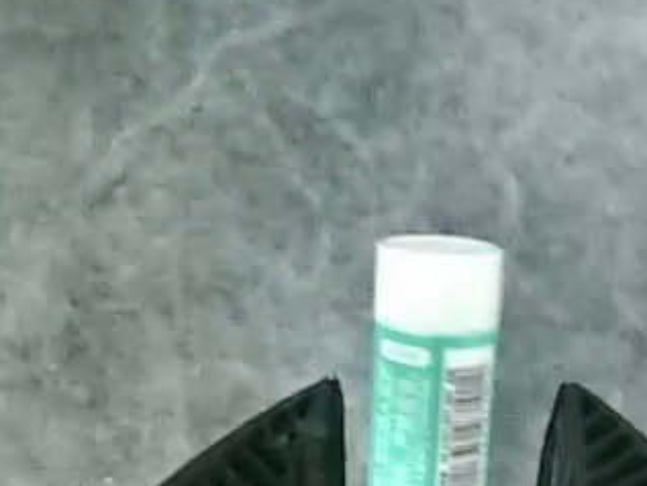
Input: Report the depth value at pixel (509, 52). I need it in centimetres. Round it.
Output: ~15 cm
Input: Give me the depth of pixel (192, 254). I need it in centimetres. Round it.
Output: ~16 cm
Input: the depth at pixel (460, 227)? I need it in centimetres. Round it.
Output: ~15 cm
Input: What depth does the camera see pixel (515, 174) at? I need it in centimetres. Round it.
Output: ~15 cm
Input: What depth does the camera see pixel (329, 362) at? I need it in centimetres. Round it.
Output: ~16 cm
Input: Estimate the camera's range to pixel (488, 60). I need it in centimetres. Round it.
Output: ~15 cm
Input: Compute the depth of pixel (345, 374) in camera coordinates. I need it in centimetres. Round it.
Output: ~16 cm
